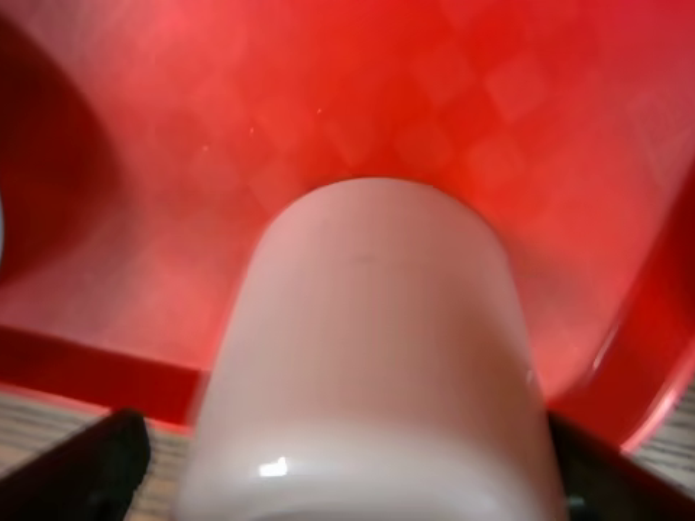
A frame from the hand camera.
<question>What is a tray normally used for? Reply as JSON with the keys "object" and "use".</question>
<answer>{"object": "tray", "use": "holding or carrying items"}</answer>
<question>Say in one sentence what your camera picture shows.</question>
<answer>The picture shows a close-up of a pale pink, cup-like object over a red tray, with dark gripper fingers at the bottom edge.</answer>
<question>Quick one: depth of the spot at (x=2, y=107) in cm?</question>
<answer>The camera is separated from the spot at (x=2, y=107) by 12.6 centimetres.</answer>
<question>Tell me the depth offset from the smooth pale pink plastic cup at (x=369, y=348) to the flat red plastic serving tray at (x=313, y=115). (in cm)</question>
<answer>The difference in camera distance, the flat red plastic serving tray at (x=313, y=115) minus the smooth pale pink plastic cup at (x=369, y=348), is 4.4 centimetres.</answer>
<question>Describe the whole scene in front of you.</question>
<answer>A smooth, pale pink object that looks like an upside-down cup is in the foreground, close to your dark gripper fingers. Behind it is a shiny red tray with a faint checkered pattern and raised edges. The tray rests on a surface with a wood-grain look.</answer>
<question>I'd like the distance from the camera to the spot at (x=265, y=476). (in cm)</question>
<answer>The spot at (x=265, y=476) lies at roughly 6.2 centimetres from the camera.</answer>
